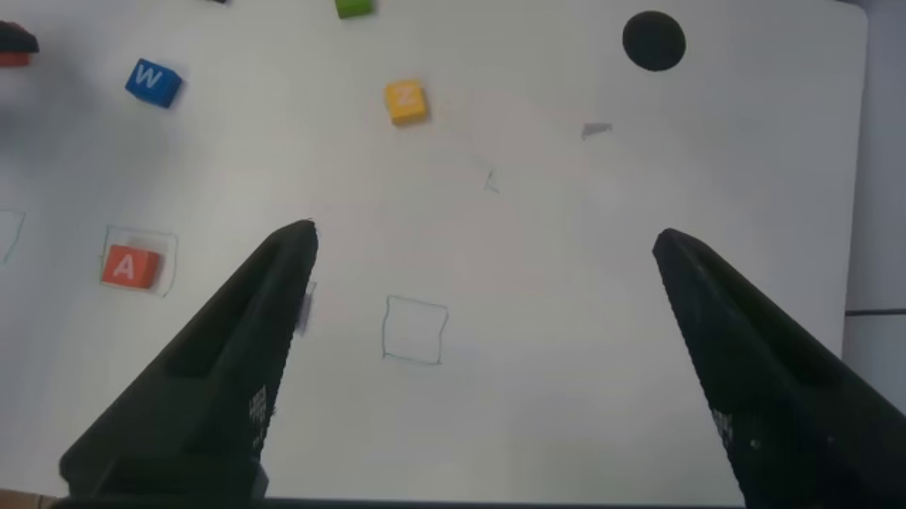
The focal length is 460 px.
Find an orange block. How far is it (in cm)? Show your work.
Pixel: (130, 269)
Opposite edges: (127, 285), (134, 248)
Apparent size = sqrt((134 - 127)^2 + (285 - 248)^2) = 38 px
Actual size: about 2.9 cm
Distance from the camera = focal length * actual size / apparent size = 460 * 2.9 / 38 = 35.1 cm
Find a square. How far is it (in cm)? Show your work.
Pixel: (414, 318)
Opposite edges: (383, 325), (441, 335)
Apparent size = sqrt((441 - 383)^2 + (335 - 325)^2) = 59 px
Actual size: about 4.7 cm
Distance from the camera = focal length * actual size / apparent size = 460 * 4.7 / 59 = 36.6 cm
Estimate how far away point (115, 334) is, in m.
0.357
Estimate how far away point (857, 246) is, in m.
0.406
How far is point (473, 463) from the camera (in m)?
0.361
